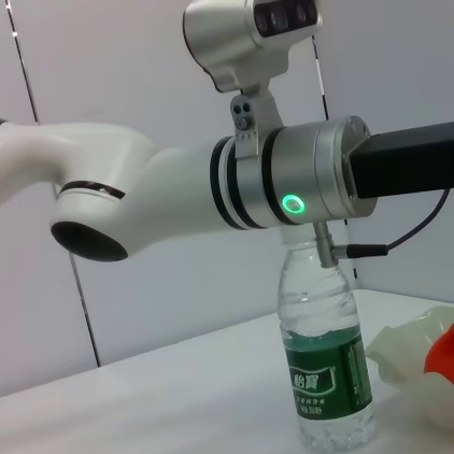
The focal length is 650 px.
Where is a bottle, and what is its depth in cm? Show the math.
Position in the image: (317, 307)
Endpoints: (284, 344), (359, 331)
Size in pixels = √((359 − 284)² + (344 − 331)²) = 76 px
Physical size ≈ 5.7 cm
Distance from the camera = focal length × physical size ÷ size in pixels = 650 × 5.7 ÷ 76 = 48.8 cm
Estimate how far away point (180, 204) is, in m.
0.436
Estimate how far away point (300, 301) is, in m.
0.472
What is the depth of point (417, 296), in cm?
91.8
